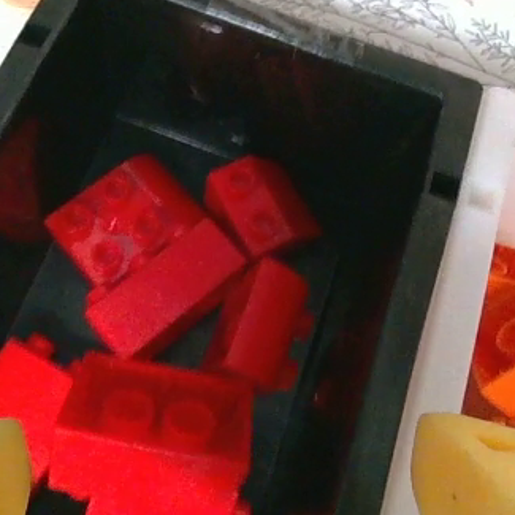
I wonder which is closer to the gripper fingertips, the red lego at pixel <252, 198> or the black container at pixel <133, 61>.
The red lego.
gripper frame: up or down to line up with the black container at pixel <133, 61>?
Up.
